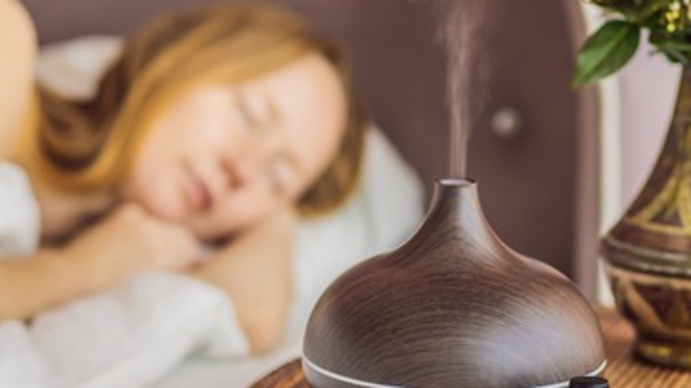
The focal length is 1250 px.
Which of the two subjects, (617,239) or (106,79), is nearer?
(617,239)

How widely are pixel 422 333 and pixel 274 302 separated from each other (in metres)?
0.57

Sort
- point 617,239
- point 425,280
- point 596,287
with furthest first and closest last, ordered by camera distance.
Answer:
point 596,287, point 617,239, point 425,280

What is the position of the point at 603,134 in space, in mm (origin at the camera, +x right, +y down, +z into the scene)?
(271, -63, 1314)

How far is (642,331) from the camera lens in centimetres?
91

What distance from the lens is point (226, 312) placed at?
116 cm

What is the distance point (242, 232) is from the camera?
54.3 inches

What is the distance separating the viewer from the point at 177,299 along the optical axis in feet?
3.67

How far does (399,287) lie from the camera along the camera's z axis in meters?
0.71

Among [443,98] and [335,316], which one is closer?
[335,316]

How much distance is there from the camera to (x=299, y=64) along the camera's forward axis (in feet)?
4.43

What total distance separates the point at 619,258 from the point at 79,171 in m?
0.67

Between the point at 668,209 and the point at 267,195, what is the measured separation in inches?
22.4

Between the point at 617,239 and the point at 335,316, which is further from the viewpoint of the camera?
the point at 617,239

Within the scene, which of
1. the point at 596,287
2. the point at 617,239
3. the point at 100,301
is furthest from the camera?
the point at 596,287

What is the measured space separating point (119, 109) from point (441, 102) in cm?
36

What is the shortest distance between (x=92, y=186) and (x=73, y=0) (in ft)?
0.86

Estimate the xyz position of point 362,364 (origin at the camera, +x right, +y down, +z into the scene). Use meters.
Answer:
(0.01, 0.09, 0.69)

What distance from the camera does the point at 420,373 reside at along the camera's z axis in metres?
0.68

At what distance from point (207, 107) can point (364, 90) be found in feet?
0.67

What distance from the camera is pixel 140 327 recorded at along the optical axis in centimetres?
109

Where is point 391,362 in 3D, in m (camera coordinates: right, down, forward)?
(0.02, 0.09, 0.68)

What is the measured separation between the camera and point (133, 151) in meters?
1.34
